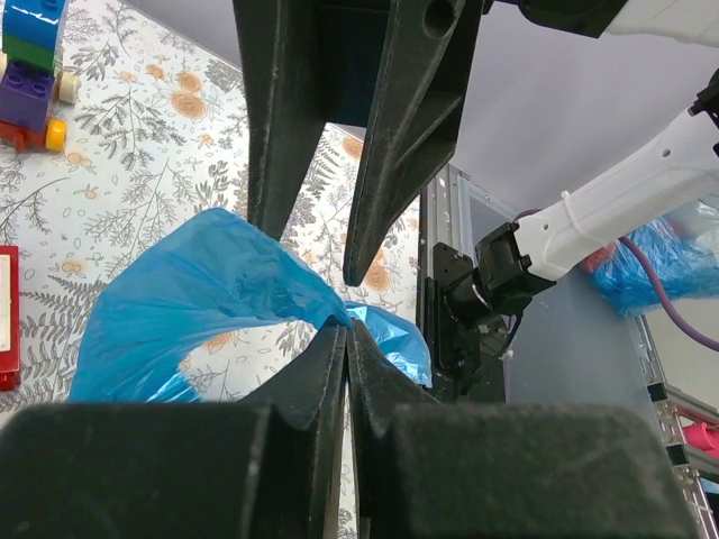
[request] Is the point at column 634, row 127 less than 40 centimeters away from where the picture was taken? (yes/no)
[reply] No
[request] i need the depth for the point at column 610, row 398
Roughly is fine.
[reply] 71 centimeters
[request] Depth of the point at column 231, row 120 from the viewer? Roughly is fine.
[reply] 55 centimeters
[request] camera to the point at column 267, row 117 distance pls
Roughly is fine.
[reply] 14 centimeters
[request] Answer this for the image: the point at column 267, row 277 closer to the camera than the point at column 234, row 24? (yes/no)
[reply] Yes
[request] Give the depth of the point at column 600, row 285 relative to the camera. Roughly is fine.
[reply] 82 centimeters
